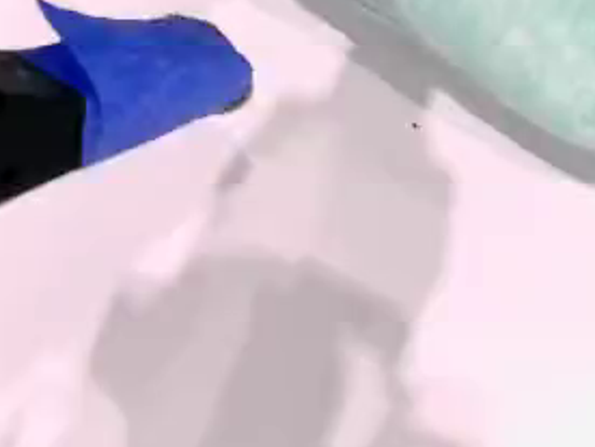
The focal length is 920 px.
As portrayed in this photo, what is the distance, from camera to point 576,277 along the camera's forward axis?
0.12 metres

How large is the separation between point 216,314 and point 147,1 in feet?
0.21

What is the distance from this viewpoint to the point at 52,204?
17.0 centimetres

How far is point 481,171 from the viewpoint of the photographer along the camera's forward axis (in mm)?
127

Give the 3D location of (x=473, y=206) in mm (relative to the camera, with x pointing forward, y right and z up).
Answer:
(127, 24, 3)

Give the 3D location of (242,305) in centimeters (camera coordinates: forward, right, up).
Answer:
(14.6, -0.8, -1.3)

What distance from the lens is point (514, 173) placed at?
0.12 meters

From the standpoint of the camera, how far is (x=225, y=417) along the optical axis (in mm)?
147

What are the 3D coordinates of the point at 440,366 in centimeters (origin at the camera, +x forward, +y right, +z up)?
(12.8, 1.9, -2.0)

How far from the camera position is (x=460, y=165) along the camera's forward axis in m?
0.13

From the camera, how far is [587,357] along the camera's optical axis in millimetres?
118

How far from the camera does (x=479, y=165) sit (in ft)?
0.42

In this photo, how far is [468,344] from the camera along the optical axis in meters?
0.13
